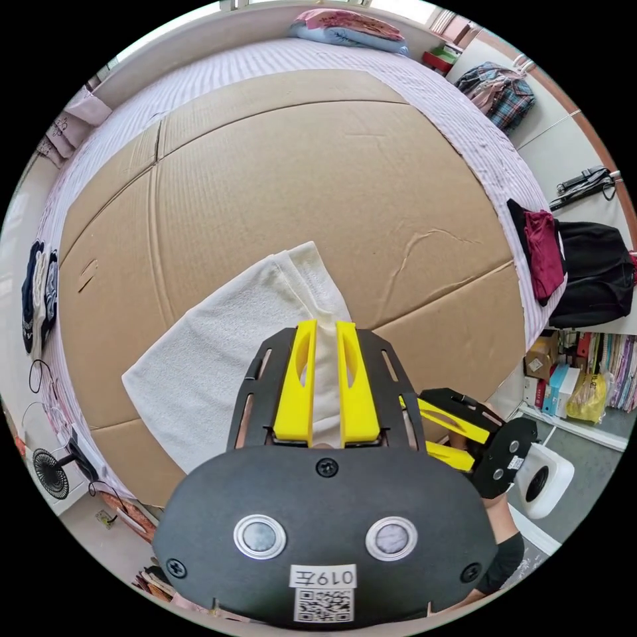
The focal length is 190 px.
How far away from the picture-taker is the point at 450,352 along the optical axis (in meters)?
0.339

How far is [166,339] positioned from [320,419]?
27.8cm

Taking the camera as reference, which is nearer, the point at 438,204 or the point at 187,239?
the point at 187,239

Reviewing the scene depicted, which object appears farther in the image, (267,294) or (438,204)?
(438,204)

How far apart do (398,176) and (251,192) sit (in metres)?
0.316

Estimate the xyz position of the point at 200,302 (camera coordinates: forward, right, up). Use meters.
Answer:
(0.274, -0.204, 0.036)

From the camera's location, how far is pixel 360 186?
0.310 m

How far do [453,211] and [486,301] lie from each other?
0.236 m

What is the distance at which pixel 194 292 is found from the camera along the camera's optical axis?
0.274 m

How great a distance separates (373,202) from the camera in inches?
12.34

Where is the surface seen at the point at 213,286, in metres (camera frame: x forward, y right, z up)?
(0.277, -0.179, 0.060)

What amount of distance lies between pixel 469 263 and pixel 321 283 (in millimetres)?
366

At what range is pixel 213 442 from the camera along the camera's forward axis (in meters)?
0.248

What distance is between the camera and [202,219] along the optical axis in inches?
10.82

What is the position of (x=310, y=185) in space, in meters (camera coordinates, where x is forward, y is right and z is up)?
(0.299, -0.021, 0.261)

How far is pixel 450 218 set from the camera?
33.7 cm

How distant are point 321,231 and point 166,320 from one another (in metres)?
0.317

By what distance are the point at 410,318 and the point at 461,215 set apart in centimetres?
31.8

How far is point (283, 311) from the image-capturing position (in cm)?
26.8

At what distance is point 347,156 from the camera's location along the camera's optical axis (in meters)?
0.308

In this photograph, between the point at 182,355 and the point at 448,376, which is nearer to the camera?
the point at 182,355
